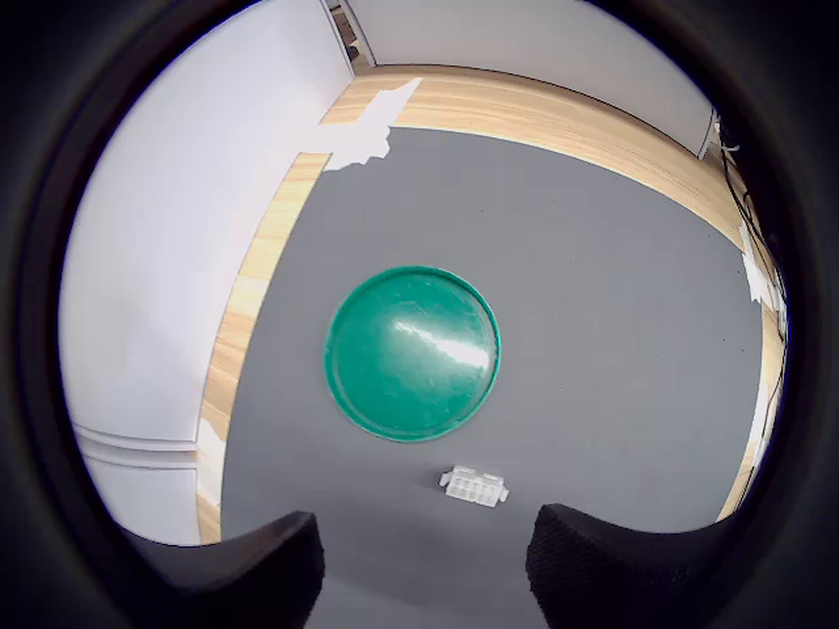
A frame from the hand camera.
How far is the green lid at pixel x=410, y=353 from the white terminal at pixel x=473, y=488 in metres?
around 0.073 m

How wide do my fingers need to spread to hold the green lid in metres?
around 0.088 m

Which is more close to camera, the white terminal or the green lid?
the white terminal

